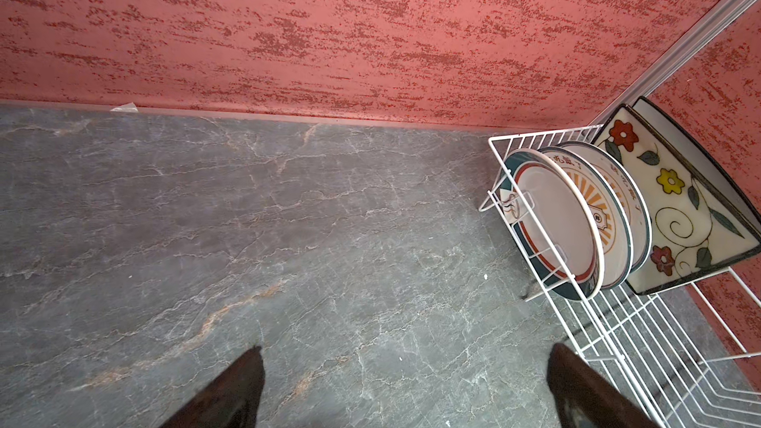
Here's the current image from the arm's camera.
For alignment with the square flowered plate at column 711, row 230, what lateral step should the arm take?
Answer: 364mm to the right, roughly.
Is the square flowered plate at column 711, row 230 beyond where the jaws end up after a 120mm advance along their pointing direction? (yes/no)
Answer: Yes
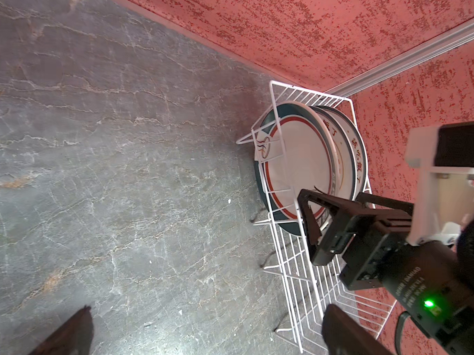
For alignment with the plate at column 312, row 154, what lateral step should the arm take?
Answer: 156mm to the right, roughly.
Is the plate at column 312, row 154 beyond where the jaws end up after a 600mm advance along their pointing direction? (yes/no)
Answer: No
